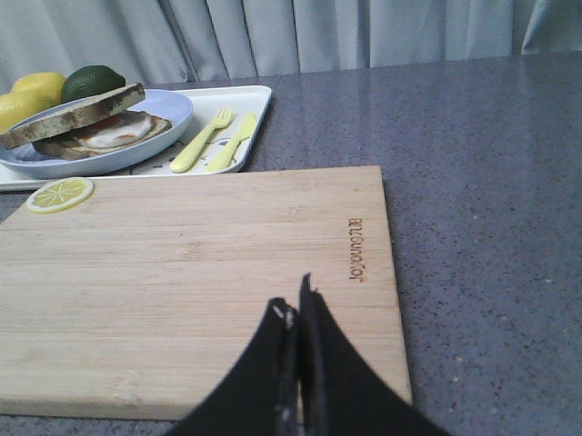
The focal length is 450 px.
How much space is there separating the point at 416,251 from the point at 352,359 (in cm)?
26.0

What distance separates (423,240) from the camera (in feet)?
1.109

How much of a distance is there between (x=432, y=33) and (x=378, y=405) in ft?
2.341

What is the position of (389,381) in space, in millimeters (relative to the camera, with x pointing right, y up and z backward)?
(50, -86, -223)

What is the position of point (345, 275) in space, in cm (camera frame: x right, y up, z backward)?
(3.7, -4.4, -29.0)

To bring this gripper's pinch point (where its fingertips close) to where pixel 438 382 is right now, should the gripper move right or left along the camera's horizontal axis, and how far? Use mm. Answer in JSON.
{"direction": "right", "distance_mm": 76}

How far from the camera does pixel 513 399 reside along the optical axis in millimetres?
225

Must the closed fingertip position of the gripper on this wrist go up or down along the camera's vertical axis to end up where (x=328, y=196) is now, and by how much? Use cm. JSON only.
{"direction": "up", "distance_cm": 4.1}

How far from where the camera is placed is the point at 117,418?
0.789 feet

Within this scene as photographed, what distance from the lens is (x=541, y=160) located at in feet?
1.377

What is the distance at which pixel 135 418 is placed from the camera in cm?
23.7

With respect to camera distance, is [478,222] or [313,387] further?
[478,222]

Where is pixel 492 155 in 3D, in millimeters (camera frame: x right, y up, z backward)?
(198, 50, -436)

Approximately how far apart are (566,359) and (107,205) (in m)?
0.359

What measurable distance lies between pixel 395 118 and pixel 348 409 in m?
0.507

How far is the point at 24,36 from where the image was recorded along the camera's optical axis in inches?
29.79

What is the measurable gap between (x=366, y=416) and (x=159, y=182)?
0.393 metres

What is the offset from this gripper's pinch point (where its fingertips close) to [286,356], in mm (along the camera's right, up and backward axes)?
(-3, 4, 32)

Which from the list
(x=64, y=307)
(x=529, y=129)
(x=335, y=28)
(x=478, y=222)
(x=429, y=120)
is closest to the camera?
(x=64, y=307)

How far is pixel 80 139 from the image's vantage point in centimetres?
48.4

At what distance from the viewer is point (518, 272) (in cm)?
30.0

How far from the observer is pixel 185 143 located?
0.536 m

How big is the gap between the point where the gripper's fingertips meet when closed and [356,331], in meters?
0.144

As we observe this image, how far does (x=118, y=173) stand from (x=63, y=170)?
0.179 ft

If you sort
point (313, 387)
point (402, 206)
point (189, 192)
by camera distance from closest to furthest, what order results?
1. point (313, 387)
2. point (402, 206)
3. point (189, 192)

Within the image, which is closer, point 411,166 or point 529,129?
point 411,166

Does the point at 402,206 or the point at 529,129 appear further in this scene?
the point at 529,129
